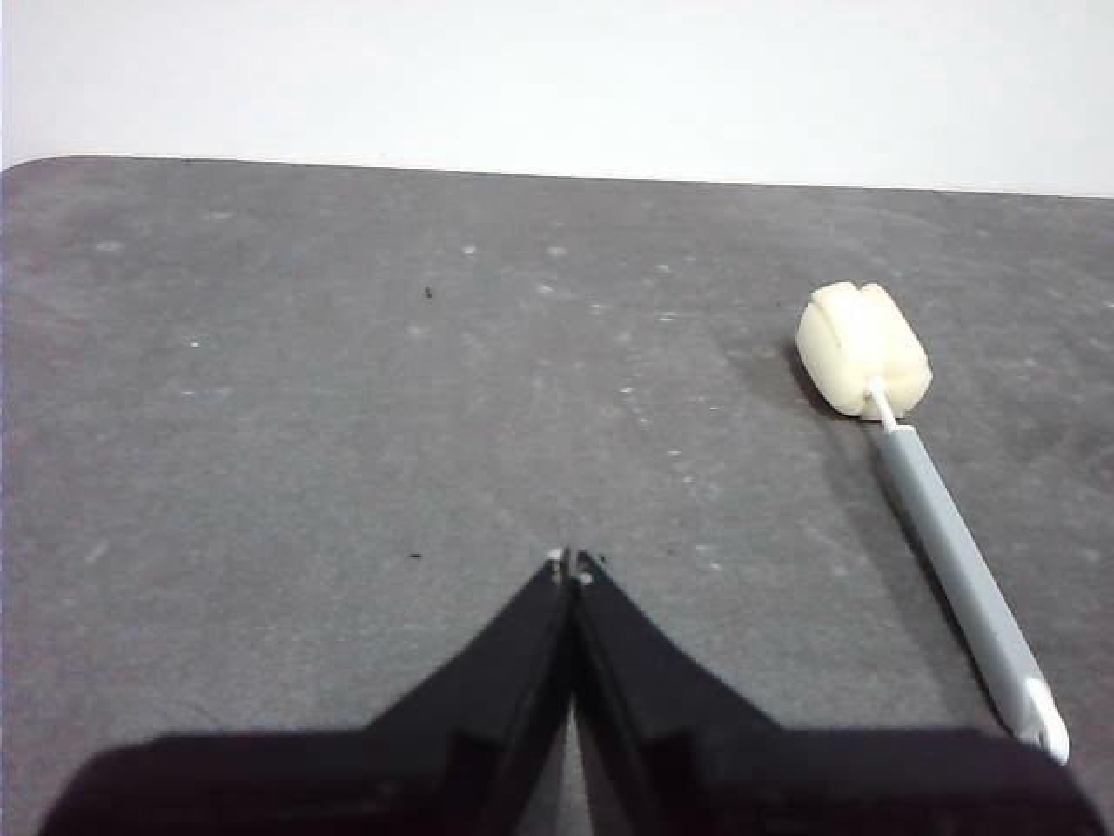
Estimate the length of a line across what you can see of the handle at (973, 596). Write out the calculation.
Actual size ≈ 1.7 cm
Endpoints: (952, 607), (996, 585)
Size in the image = √((996 - 952)² + (607 - 585)²) = 49 px
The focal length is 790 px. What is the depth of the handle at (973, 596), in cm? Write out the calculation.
Distance from the camera = focal length × actual size / size in the image = 790 × 1.7 / 49 = 27.4 cm
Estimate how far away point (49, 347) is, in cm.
41.6
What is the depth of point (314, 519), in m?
0.32
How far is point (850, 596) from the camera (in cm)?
30.5
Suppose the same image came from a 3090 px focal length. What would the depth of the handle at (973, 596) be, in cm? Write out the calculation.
Distance from the camera = focal length × actual size / size in the image = 3090 × 1.7 / 49 = 107.2 cm
